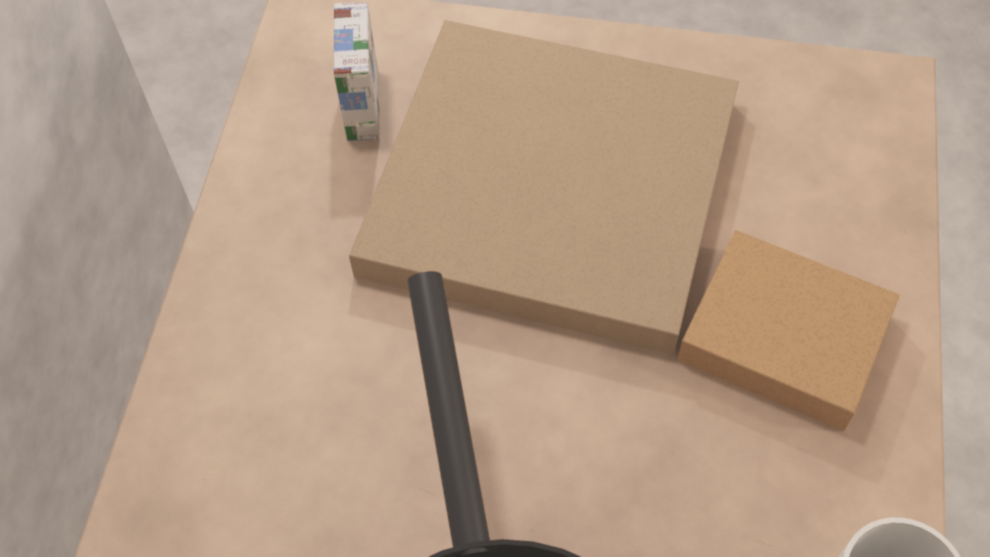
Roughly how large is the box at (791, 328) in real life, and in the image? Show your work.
True span ≈ 12.3 cm
Edges: (706, 292), (872, 363)
Apparent span = √((872 − 706)² + (363 − 292)²) = 181 px
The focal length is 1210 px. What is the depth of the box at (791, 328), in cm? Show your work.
Distance = focal length × true span ÷ apparent span = 1210 × 12.3 ÷ 181 = 82.2 cm
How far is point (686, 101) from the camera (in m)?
0.950
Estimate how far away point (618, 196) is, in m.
0.906
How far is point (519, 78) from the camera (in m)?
0.964
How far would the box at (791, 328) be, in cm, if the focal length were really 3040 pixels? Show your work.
Distance = focal length × true span ÷ apparent span = 3040 × 12.3 ÷ 181 = 206.6 cm
